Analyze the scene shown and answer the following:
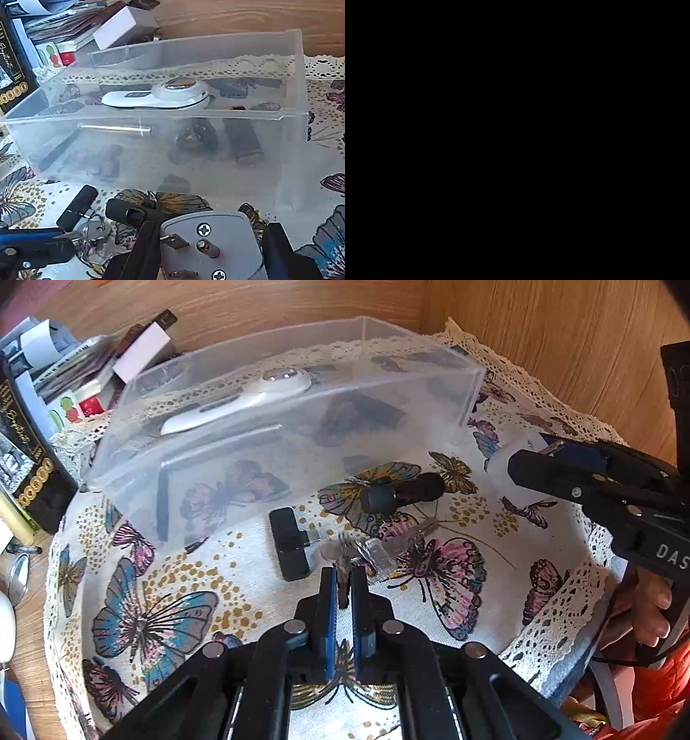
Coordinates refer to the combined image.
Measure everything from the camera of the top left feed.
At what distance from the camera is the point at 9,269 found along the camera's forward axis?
0.137 m

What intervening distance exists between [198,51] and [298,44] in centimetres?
12.2

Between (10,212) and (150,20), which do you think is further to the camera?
(150,20)

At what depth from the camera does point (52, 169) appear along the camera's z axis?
26.3 centimetres

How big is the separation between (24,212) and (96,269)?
0.370ft

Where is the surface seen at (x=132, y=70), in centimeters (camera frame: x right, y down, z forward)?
(-5.4, -9.2, 38.8)

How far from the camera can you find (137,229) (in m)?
0.202

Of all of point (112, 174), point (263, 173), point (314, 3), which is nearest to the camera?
point (263, 173)

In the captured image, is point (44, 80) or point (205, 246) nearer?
point (205, 246)

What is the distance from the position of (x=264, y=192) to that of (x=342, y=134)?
0.329 ft

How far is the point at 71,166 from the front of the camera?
248mm

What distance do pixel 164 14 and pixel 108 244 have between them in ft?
1.187

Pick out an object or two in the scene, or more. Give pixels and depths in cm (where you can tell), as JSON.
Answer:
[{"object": "white plug adapter", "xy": [212, 259], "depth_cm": 10.2}, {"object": "clear plastic bin", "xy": [295, 109]}]

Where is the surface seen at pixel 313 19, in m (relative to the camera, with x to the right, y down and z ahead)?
(0.189, -0.172, 0.358)

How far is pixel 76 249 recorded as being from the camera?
18.6 centimetres

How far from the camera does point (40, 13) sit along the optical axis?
0.401m

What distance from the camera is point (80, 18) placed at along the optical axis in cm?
39.0

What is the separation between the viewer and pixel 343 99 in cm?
26.9
